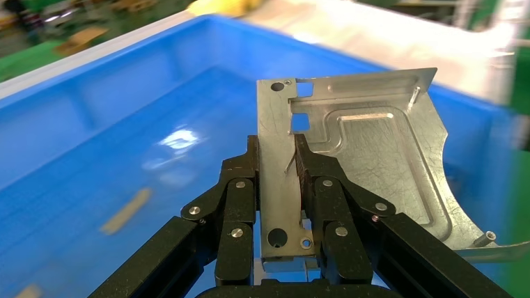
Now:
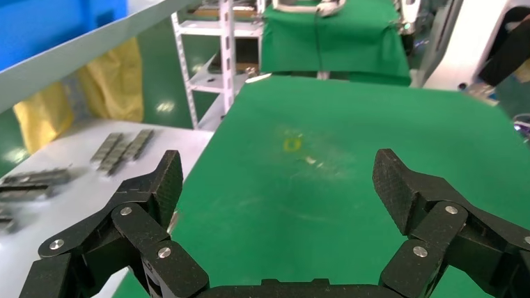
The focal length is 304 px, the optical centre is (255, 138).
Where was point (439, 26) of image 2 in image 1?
out of view
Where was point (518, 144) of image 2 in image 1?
out of view
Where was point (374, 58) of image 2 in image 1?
out of view
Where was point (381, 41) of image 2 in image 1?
out of view
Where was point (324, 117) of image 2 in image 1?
out of view
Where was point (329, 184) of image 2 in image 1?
out of view
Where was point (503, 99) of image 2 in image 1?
out of view
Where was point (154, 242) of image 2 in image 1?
on the gripper
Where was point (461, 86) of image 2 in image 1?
out of view
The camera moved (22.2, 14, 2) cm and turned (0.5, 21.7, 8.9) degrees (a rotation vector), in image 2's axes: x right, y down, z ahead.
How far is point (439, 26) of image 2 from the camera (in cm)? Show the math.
Same point in image 1: out of view, so can't triangulate
Depth ≈ 159.1 cm
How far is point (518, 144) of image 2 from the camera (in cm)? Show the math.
Same point in image 1: out of view, so can't triangulate
Depth ≈ 56.8 cm
